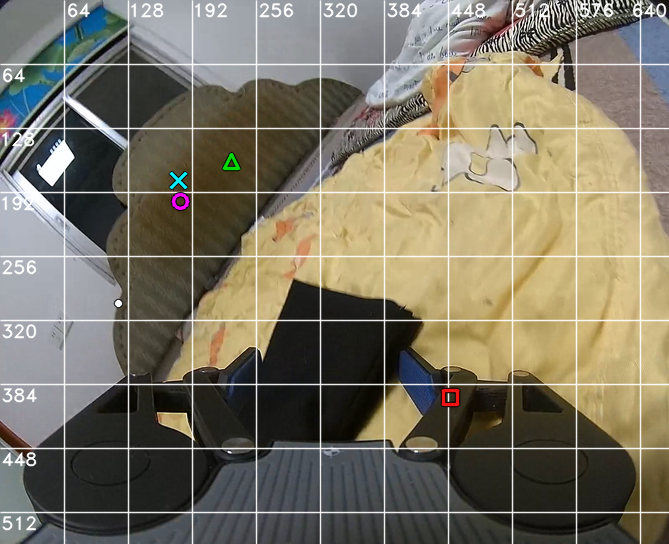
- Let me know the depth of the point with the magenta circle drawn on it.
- Around 4.2 ft.
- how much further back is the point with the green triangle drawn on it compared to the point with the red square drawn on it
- Around 4.3 ft.
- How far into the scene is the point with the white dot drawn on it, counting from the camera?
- Around 3.8 ft.
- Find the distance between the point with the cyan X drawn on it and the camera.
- Around 4.2 ft.
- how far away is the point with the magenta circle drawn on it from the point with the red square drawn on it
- Around 4.8 ft.
